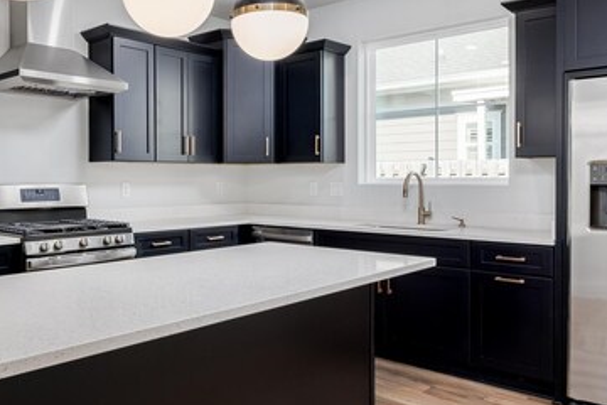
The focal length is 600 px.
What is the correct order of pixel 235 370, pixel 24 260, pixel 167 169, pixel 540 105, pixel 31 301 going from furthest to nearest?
1. pixel 167 169
2. pixel 540 105
3. pixel 24 260
4. pixel 235 370
5. pixel 31 301

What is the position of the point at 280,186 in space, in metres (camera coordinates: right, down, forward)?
(-0.22, -0.15, 5.45)

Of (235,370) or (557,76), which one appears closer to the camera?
(235,370)

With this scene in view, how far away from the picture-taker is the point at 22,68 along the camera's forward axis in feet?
10.8

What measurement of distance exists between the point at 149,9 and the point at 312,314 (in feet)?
4.15

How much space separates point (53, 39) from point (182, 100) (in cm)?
110

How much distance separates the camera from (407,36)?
470 centimetres

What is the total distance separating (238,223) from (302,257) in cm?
212

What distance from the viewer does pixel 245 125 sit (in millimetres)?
4891

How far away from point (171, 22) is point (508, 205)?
302cm

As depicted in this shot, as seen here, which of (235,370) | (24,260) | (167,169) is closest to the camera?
(235,370)

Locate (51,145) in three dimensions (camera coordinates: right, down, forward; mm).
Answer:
(-1779, -399, 4070)

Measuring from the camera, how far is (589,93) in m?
3.28

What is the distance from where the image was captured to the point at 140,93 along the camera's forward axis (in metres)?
4.25

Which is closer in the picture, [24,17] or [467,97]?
[24,17]

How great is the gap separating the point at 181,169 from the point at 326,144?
1251 millimetres

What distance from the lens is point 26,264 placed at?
126 inches

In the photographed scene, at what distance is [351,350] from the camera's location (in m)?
2.59

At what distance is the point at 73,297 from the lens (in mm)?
1736

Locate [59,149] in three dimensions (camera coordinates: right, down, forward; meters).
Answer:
(-1.74, -0.38, 4.13)

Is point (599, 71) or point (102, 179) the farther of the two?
point (102, 179)

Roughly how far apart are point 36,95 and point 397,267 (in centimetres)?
285

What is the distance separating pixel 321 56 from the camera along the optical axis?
4742 mm
